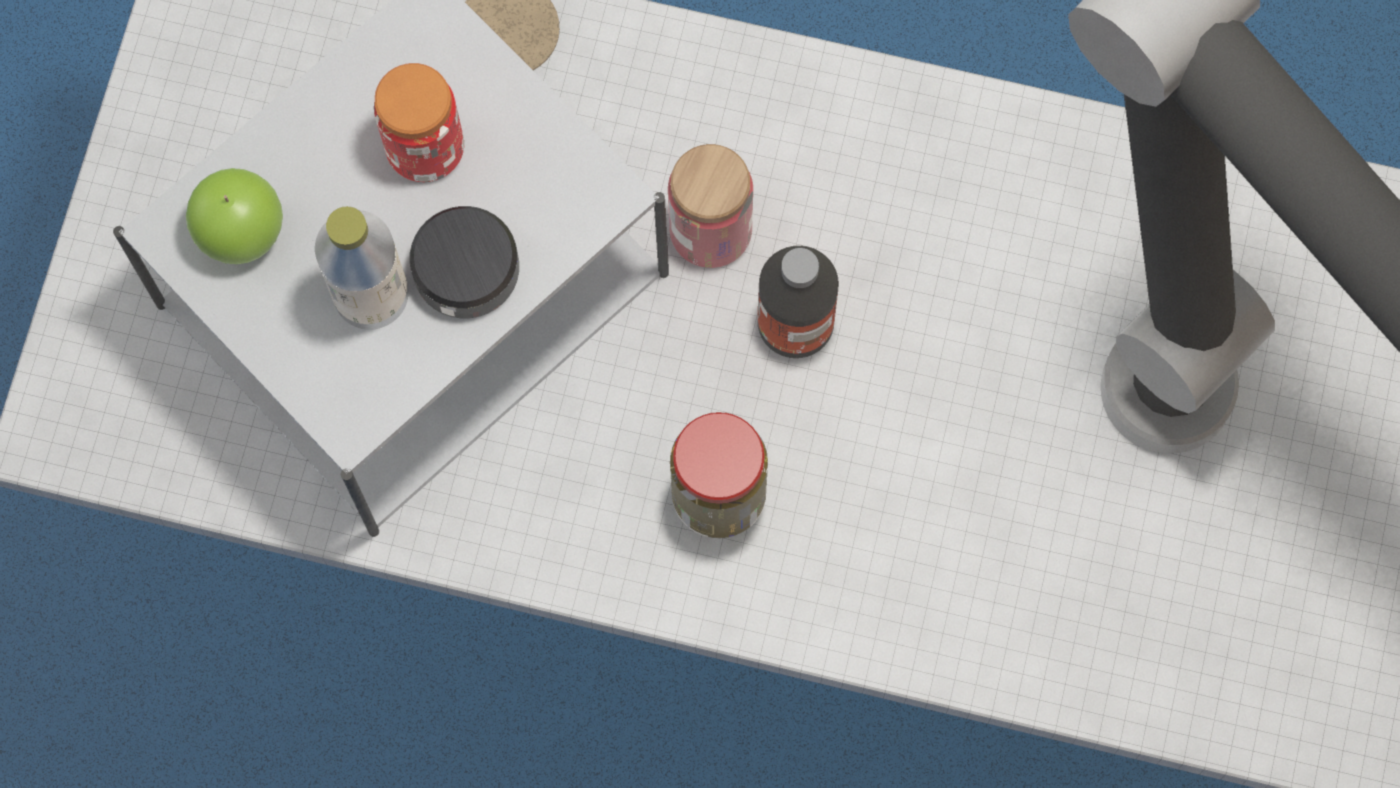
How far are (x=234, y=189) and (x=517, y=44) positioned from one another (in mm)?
397

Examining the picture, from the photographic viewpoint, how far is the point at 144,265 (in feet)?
8.10

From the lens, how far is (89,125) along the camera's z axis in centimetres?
347.7

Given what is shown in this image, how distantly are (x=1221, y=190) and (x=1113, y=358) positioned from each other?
377mm

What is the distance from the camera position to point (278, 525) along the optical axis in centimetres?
251.5

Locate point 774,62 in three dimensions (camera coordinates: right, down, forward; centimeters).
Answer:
(6.6, -29.2, 262.9)

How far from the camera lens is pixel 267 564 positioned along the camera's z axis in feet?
10.92

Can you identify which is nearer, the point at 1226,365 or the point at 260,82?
the point at 1226,365

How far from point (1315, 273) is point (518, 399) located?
0.69 metres

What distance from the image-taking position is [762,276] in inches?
96.86

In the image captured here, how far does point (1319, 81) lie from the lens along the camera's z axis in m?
3.48

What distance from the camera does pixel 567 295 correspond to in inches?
100.77

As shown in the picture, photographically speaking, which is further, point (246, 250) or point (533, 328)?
point (533, 328)

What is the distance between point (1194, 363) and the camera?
2.34 m

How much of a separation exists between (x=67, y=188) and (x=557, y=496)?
3.817 feet

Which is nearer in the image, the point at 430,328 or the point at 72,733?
the point at 430,328

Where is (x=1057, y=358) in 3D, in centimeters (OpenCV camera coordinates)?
(30.5, -3.0, 255.1)

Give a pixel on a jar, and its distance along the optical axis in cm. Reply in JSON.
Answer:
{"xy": [718, 475], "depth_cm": 239.5}
